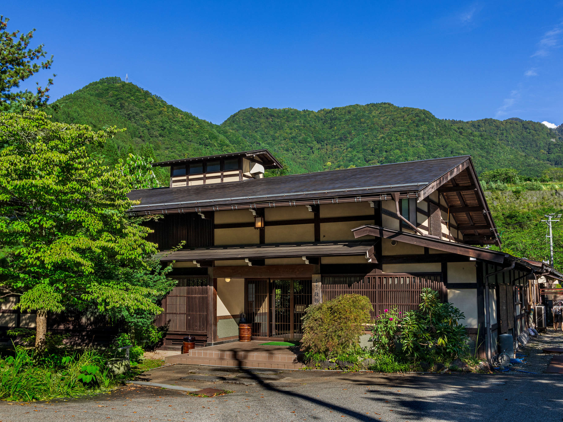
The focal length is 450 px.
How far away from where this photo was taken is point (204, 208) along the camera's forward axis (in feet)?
45.6

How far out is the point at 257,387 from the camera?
30.5 ft

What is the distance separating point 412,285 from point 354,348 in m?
2.21

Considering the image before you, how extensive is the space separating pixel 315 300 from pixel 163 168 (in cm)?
4839

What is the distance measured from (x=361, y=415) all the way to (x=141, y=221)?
28.4 feet

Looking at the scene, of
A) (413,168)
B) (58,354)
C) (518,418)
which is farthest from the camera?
(413,168)

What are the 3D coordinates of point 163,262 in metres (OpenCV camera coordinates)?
(-3.84, 1.68, 14.79)

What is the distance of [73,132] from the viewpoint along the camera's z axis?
28.2ft

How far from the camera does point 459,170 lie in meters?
13.8

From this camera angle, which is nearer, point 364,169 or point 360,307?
point 360,307

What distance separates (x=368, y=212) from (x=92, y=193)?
717 centimetres

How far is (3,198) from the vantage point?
8270 millimetres

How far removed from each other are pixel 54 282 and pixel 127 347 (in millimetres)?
2691

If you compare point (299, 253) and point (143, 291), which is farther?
point (299, 253)

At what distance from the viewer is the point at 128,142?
2461 inches

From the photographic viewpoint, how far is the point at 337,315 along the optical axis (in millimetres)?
11221

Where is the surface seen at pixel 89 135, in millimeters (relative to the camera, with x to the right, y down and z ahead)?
(-3749, -1484, 8960)

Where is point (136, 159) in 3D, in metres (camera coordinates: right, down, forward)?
(-11.41, -4.06, 36.08)

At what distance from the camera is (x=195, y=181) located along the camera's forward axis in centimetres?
3169

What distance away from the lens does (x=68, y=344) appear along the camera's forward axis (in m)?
14.8

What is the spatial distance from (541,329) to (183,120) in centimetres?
6062

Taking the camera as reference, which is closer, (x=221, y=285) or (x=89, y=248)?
(x=89, y=248)

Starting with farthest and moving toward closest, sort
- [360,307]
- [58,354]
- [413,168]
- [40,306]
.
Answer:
[413,168]
[360,307]
[58,354]
[40,306]
